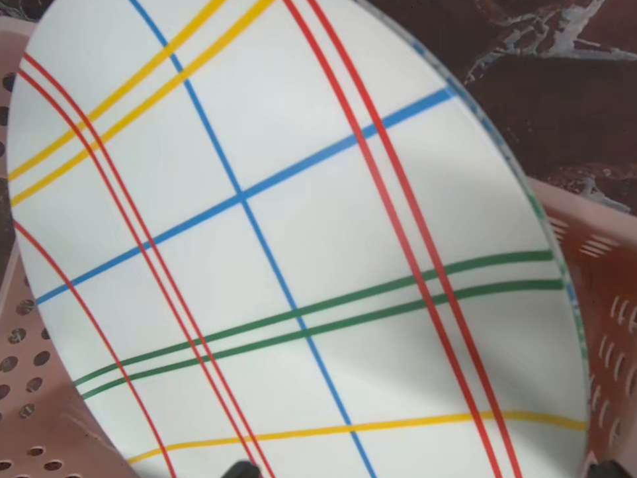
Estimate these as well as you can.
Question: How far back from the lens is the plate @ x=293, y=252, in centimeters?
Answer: About 14.1 cm from the camera.

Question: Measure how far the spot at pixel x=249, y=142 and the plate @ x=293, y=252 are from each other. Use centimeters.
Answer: approx 3.2 cm

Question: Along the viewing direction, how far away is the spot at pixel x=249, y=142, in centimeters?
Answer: I'd say 13.7 cm.

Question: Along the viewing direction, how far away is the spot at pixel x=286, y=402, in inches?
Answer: The spot at pixel x=286, y=402 sits about 6.6 in away.

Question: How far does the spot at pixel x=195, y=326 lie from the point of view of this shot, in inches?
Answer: It's roughly 7.3 in from the lens.

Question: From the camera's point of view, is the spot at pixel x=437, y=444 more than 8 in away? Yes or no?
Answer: No.

